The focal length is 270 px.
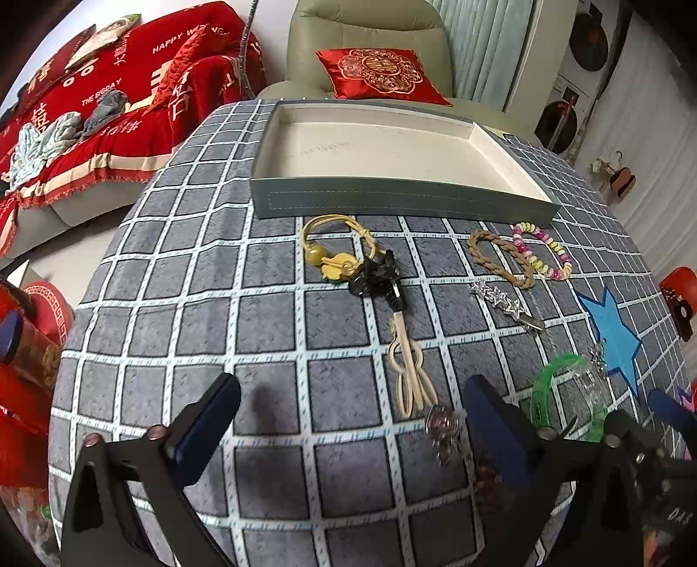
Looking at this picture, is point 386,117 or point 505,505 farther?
point 386,117

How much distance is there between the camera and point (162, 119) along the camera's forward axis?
574mm

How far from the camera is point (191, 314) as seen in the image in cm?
14.2

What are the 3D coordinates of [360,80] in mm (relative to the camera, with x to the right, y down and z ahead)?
(27, -717, 675)

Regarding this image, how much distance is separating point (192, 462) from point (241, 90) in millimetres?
932

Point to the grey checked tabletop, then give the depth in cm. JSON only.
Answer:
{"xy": [270, 314], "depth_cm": 14.7}

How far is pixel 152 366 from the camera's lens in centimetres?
12.1

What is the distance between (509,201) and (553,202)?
76mm

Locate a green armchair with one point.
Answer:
[370,39]

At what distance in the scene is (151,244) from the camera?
0.553 ft

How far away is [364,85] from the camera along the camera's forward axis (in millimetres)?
675

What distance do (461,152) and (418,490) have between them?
36.6 centimetres

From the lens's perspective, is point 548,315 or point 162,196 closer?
point 548,315

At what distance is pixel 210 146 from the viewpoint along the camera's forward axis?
249mm

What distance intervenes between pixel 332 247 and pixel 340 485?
14.3 cm

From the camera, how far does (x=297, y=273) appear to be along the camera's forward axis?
0.164 meters

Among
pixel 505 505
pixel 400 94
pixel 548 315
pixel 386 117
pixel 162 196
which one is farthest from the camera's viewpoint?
pixel 400 94

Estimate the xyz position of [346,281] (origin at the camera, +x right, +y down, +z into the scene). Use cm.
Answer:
(-0.3, -1.0, 16.5)

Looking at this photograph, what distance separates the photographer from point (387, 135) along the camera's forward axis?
29.2 cm
